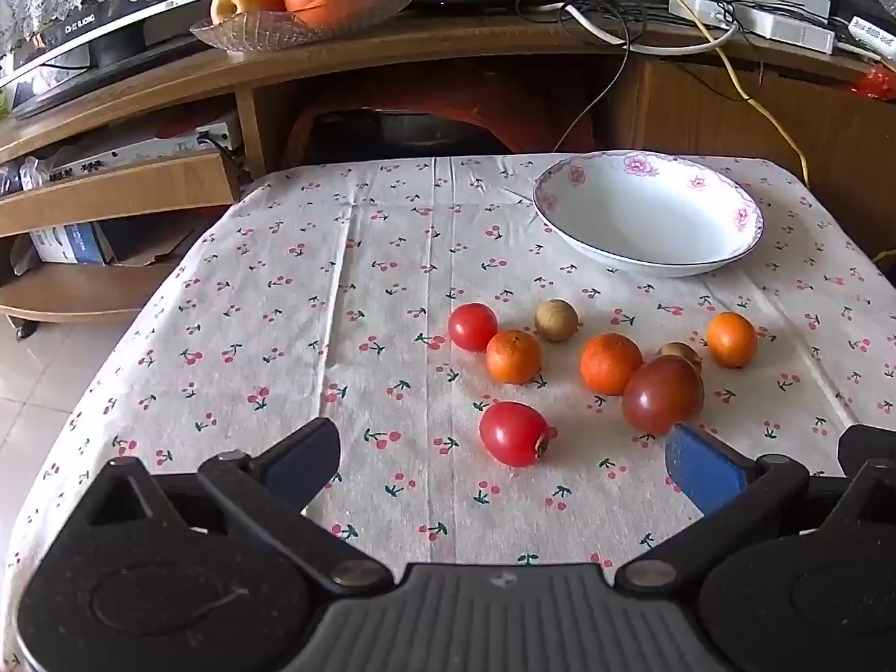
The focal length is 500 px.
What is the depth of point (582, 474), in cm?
23.1
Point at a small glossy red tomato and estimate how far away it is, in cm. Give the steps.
Pixel: (512, 428)
Edges: (480, 434), (545, 434)
Apparent size = 545 - 480 = 65 px
True size ≈ 3.1 cm
Depth = focal length * true size / apparent size = 500 * 3.1 / 65 = 23.8 cm
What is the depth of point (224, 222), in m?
0.407
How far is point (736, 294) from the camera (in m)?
0.334
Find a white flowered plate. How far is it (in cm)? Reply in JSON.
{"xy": [646, 212], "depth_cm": 40.7}
